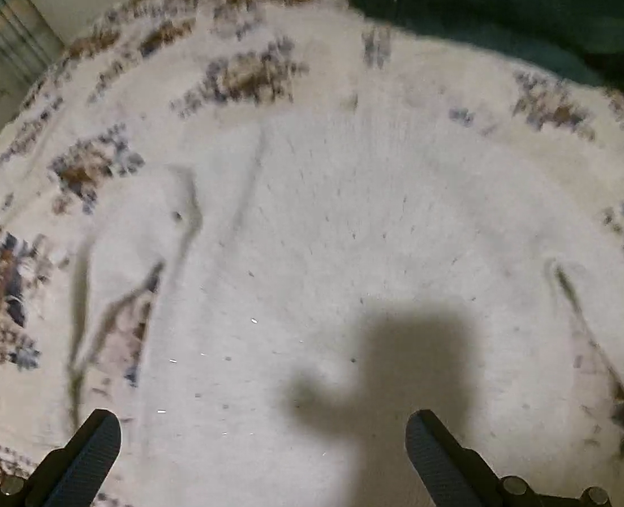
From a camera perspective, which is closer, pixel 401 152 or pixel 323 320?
pixel 323 320

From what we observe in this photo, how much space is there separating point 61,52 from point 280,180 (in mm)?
1209

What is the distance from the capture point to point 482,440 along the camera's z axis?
26.4 centimetres

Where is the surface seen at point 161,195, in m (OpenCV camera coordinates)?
(-0.203, -0.085, 0.445)

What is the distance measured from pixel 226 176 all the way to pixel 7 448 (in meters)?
0.507

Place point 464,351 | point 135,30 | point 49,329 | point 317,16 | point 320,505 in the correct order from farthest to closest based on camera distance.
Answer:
point 135,30, point 317,16, point 49,329, point 464,351, point 320,505

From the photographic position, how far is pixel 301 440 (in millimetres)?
285

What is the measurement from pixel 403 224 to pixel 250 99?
331 millimetres

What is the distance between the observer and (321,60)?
565mm

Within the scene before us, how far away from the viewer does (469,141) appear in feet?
1.443

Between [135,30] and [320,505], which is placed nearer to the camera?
[320,505]

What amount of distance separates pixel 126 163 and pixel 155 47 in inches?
16.22

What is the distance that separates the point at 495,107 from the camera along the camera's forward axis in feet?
1.604

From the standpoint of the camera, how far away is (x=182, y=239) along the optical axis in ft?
1.319

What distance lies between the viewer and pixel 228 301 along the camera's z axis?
35.6cm

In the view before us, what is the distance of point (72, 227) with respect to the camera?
0.446 m

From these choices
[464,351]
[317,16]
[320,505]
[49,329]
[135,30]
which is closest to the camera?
[320,505]

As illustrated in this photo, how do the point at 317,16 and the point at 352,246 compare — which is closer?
the point at 352,246

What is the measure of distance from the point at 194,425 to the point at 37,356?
269mm

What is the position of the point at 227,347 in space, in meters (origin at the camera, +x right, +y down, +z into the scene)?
(-0.084, 0.094, 0.333)

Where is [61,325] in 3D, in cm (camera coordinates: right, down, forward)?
(-33.1, 8.5, 37.0)

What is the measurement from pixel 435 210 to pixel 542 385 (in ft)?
0.733

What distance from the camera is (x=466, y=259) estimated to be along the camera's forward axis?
35.1 centimetres
